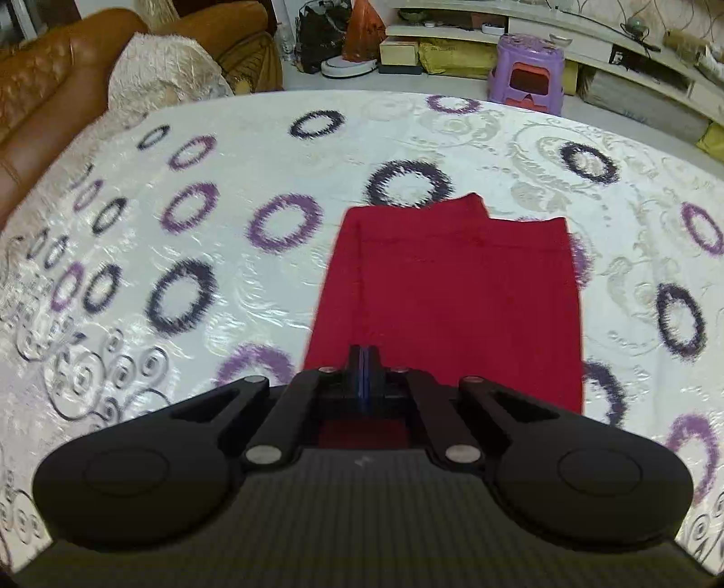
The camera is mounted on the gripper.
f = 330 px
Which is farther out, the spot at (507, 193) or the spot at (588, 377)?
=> spot at (507, 193)
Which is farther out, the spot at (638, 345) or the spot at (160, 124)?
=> spot at (160, 124)
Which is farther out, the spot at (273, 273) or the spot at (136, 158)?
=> spot at (136, 158)
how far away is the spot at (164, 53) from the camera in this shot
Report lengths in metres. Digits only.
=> 0.770
